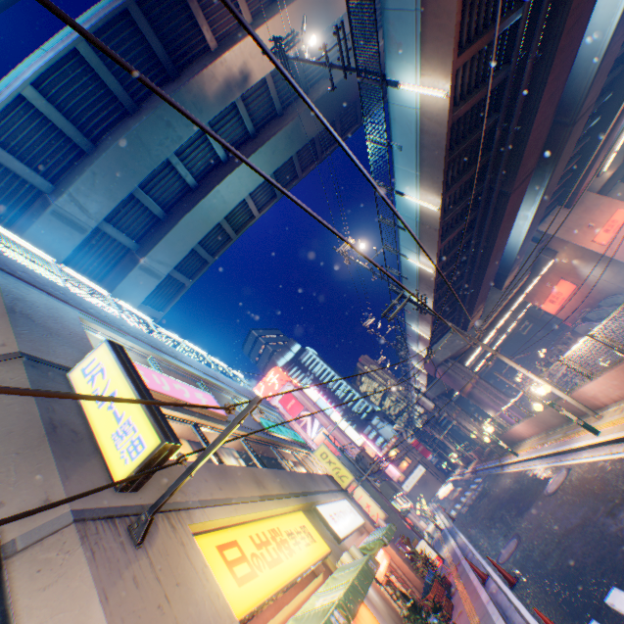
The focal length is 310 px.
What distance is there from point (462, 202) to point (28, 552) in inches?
709

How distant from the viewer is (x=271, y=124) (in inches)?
899

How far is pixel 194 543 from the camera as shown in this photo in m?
4.62

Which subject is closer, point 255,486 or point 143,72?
point 255,486

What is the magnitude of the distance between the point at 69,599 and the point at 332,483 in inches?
555

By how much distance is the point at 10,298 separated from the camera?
611cm

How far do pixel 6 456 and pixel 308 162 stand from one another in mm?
28347

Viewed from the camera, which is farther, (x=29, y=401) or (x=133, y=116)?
(x=133, y=116)

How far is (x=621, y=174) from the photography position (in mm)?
33517

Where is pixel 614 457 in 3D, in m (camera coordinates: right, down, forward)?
(9.10, 4.39, 9.43)

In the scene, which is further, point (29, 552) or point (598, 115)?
point (598, 115)

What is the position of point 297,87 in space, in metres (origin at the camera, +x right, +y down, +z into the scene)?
(-0.11, -1.64, 2.29)

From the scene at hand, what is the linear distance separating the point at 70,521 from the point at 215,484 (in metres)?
3.34

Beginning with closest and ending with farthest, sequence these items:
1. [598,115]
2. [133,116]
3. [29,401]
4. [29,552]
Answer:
[29,552]
[29,401]
[133,116]
[598,115]

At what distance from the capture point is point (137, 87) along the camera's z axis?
1671 centimetres

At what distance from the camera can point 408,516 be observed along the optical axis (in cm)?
3567

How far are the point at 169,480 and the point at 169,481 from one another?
22mm

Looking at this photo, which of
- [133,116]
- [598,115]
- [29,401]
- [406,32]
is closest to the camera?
[29,401]

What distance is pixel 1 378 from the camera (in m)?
4.59

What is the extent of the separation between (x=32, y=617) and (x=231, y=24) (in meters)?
24.7

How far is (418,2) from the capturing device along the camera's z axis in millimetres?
8738

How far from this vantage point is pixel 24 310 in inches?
243

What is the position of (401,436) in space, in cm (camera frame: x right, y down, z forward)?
(2003, 2797, 7042)
